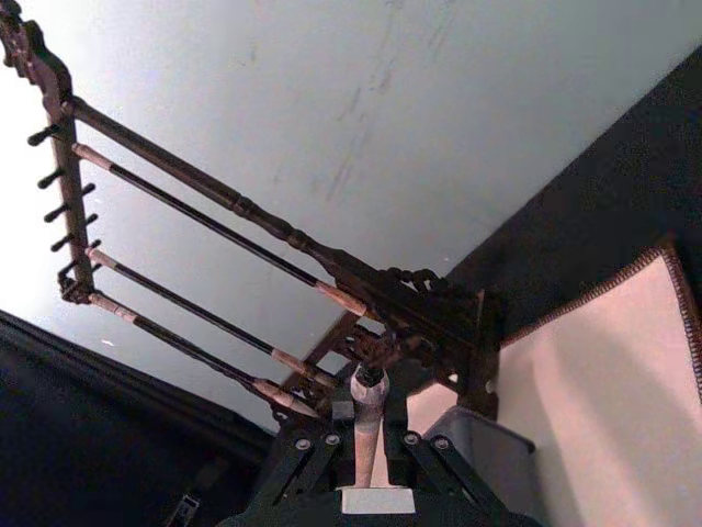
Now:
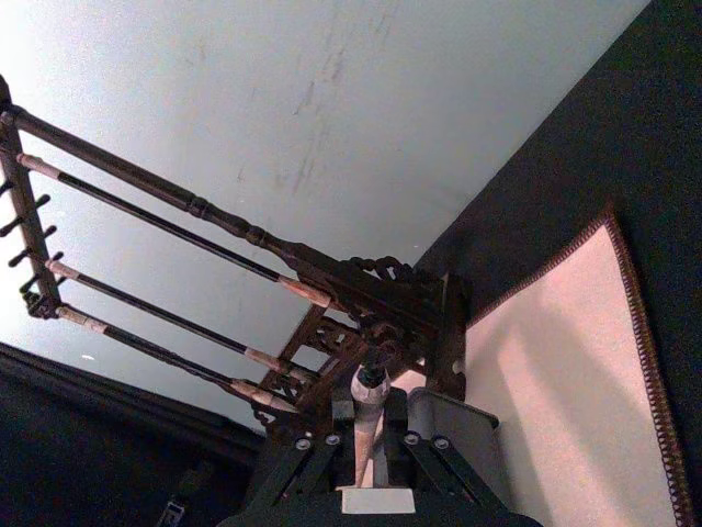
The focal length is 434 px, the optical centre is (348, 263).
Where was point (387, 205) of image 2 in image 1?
[423, 217]
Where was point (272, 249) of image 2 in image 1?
[313, 254]
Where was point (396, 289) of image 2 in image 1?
[432, 303]
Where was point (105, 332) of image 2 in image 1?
[135, 321]
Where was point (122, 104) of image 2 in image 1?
[169, 100]
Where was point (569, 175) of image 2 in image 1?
[621, 199]
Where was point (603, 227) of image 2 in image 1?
[661, 258]
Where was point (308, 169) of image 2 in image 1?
[347, 175]
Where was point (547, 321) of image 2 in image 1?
[593, 347]
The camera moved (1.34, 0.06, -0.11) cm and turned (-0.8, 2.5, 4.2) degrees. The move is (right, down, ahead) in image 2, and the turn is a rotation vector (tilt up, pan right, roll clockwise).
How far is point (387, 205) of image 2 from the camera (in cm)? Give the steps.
Match in image 1: (423, 217)
Lens distortion: small
With the camera's turn undone = (423, 217) rotated by (0.8, -2.5, -4.2) degrees = (400, 207)
Parallax in x = 400 - 387 = 13 px
Pixels from centre = 400 - 348 = 52 px
Depth = (focal length * move right - pixels from centre * move ahead) / parallax = (434 * 1.34 - 52 * (-0.11)) / 13 = (581.56 - (-5.72)) / 13 = 587.28 / 13 = 45.2 cm
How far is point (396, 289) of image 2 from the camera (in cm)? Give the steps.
Match in image 1: (432, 303)
Lens distortion: small
With the camera's turn undone = (432, 303) rotated by (0.8, -2.5, -4.2) degrees = (415, 291)
Parallax in x = 415 - 396 = 19 px
Pixels from centre = 415 - 348 = 67 px
Depth = (focal length * move right - pixels from centre * move ahead) / parallax = (434 * 1.34 - 67 * (-0.11)) / 19 = (581.56 - (-7.37)) / 19 = 588.93 / 19 = 31.0 cm
